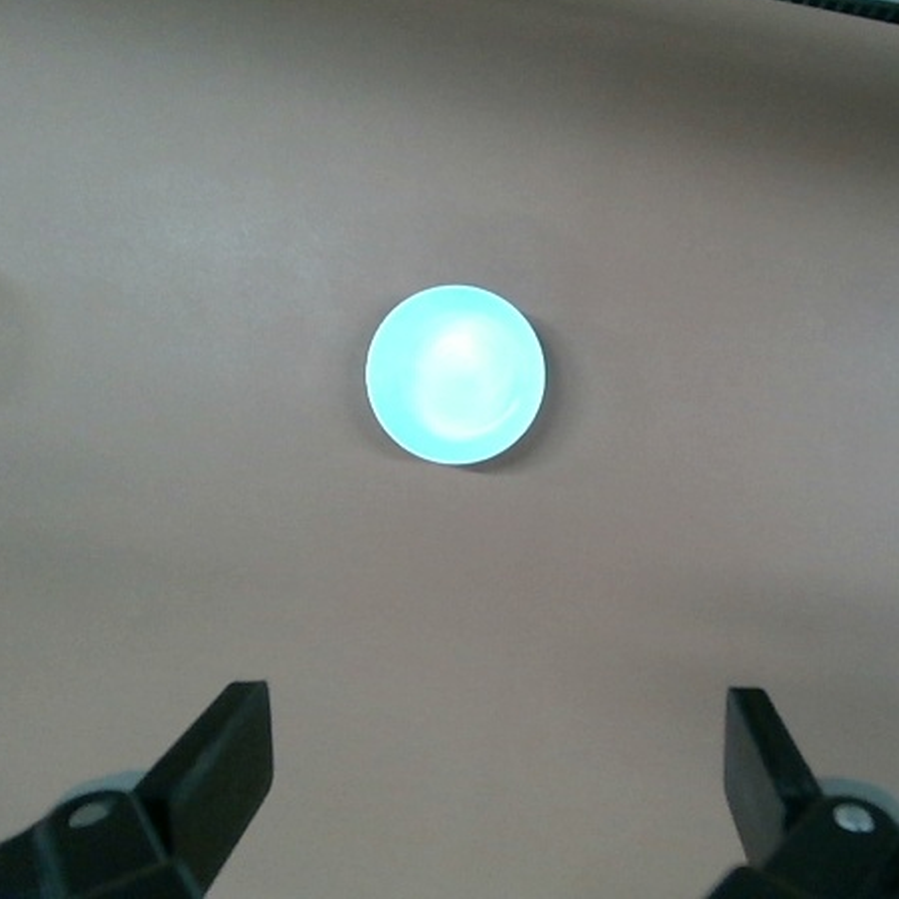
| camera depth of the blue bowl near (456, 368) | 556 mm |
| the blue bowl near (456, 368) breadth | 122 mm |
